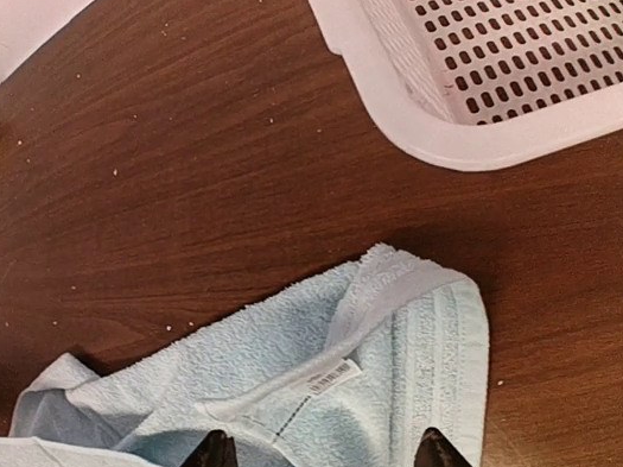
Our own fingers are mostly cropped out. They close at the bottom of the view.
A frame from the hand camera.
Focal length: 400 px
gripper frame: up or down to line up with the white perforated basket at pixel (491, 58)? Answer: up
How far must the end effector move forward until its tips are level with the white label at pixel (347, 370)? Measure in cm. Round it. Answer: 9 cm
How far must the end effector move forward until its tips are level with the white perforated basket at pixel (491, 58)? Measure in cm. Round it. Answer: 17 cm
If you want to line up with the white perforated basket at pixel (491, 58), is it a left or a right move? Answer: right
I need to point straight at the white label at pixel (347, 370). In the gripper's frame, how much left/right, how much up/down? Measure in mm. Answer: right by 13 mm and down by 51 mm
